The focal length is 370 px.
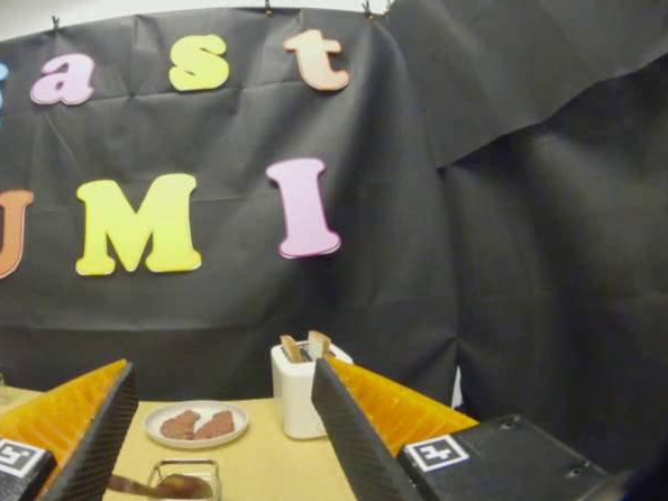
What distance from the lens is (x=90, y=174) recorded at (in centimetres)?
82.3

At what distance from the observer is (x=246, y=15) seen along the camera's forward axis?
102.9 centimetres

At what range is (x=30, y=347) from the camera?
2.295ft

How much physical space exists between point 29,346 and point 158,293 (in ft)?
1.435

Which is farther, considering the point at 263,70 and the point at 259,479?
the point at 263,70

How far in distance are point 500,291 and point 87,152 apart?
4.075ft

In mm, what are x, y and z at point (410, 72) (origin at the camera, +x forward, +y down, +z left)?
(1101, -672, -316)

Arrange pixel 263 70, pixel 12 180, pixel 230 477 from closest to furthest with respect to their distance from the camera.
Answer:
pixel 230 477
pixel 12 180
pixel 263 70

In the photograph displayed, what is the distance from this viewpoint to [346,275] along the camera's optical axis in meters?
0.990

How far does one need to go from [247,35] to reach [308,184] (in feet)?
2.191

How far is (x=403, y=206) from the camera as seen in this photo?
3.405ft

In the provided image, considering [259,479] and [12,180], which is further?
[12,180]

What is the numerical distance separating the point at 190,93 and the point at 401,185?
717mm

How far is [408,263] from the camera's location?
1.024m

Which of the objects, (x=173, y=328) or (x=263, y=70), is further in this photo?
(x=263, y=70)

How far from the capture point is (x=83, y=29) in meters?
0.820

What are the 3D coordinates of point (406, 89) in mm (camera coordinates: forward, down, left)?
(1096, -592, -287)

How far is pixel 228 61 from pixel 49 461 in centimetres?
123.2

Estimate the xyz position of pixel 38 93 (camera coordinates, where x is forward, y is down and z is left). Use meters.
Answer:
(0.756, -0.583, 0.908)

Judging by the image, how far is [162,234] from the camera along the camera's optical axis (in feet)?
2.881

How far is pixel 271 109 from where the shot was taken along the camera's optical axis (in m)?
0.991

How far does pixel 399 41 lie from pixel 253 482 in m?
1.473

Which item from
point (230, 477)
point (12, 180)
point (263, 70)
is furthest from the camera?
point (263, 70)
